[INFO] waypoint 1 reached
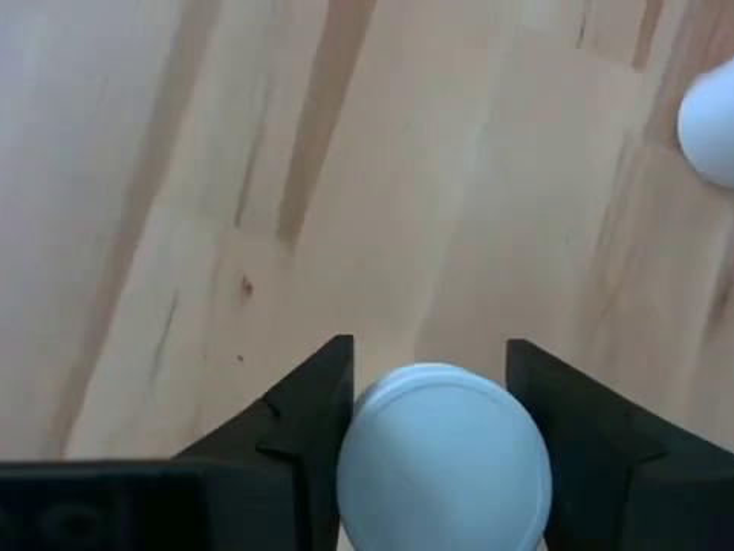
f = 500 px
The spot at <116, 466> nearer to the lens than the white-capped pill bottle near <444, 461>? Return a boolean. True
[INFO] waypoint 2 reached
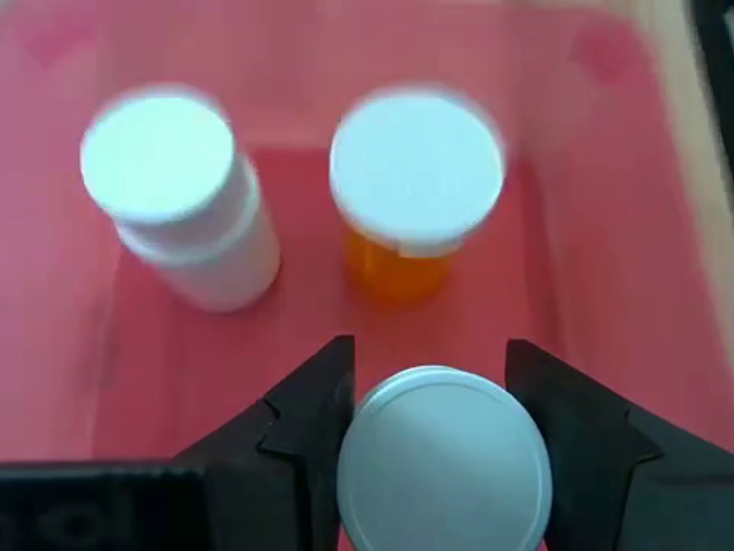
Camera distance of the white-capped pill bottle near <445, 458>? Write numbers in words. Eight centimetres
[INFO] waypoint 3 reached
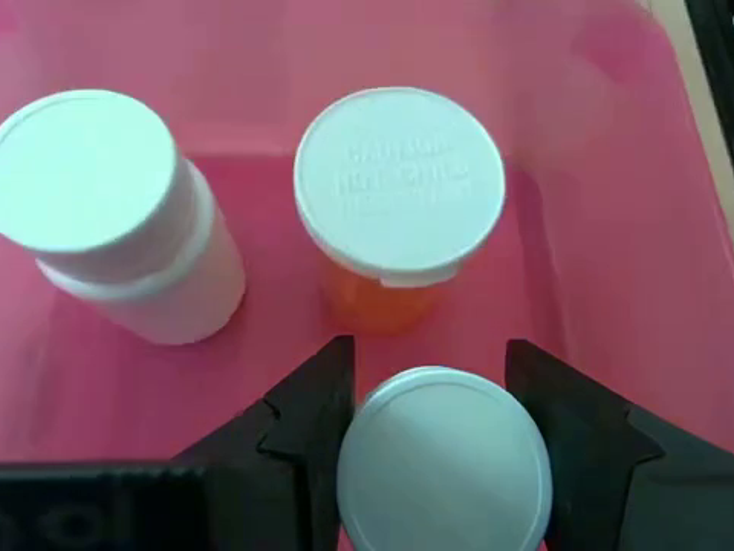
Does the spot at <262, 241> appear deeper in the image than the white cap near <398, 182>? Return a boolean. True
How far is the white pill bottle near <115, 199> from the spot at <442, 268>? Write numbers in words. Six centimetres
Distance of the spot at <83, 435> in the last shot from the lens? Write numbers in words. Fifteen centimetres
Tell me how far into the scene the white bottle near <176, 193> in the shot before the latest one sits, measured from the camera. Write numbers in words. Twelve centimetres
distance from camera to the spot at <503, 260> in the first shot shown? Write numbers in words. Fifteen centimetres
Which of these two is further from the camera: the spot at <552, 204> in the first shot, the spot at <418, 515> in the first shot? The spot at <552, 204> in the first shot
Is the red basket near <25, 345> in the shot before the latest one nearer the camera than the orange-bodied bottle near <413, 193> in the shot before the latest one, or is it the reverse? The orange-bodied bottle
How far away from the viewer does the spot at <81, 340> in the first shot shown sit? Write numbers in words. Fourteen centimetres
